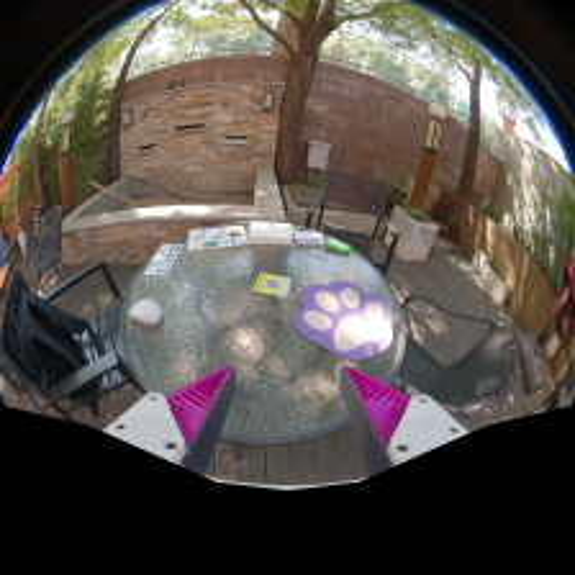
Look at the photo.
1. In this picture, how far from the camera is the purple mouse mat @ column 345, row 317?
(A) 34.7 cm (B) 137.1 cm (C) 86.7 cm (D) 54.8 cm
D
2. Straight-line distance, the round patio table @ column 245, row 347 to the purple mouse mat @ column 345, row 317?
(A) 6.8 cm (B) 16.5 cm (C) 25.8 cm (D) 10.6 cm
C
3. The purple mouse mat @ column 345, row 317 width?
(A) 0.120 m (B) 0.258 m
B
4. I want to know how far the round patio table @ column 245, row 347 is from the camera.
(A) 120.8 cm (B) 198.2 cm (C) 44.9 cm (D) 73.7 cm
C
